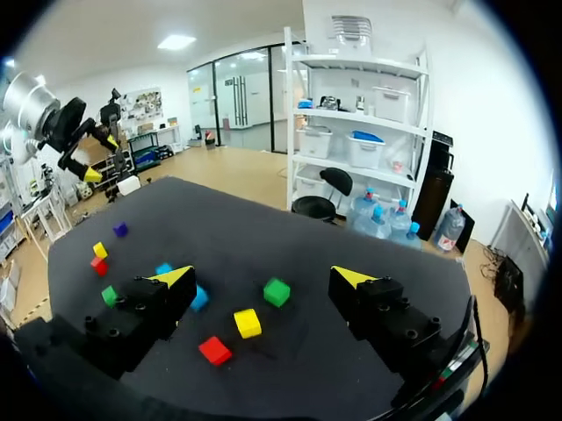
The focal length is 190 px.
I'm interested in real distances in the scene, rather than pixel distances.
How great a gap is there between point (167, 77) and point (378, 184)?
4748 mm

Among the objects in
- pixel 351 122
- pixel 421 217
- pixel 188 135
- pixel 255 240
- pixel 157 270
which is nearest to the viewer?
pixel 157 270

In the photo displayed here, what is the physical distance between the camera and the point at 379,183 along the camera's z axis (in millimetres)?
1453

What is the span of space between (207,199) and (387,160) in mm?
1646

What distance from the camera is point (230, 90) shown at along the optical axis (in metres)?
3.320

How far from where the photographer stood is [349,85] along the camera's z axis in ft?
4.513

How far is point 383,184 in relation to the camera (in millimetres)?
1437

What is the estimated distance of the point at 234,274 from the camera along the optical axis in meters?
0.329

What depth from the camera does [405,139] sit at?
4.304ft

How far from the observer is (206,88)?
351.5 centimetres

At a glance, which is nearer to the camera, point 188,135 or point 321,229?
point 321,229

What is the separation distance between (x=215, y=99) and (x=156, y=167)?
1.961m

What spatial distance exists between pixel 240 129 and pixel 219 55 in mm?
1833

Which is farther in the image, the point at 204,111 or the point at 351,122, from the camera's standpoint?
the point at 204,111

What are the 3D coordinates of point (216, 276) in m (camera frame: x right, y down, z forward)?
(-0.098, 0.138, 0.322)

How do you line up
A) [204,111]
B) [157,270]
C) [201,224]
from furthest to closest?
[204,111], [201,224], [157,270]

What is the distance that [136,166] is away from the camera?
291.2cm

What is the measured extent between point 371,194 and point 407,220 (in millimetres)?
332

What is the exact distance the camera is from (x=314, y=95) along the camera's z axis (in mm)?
1603

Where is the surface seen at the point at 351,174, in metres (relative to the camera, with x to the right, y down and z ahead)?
(0.776, -0.269, 1.595)

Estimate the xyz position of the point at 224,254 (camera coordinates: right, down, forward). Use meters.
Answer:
(-0.092, 0.107, 0.373)

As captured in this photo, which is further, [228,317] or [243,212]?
[243,212]

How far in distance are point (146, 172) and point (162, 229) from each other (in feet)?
11.153
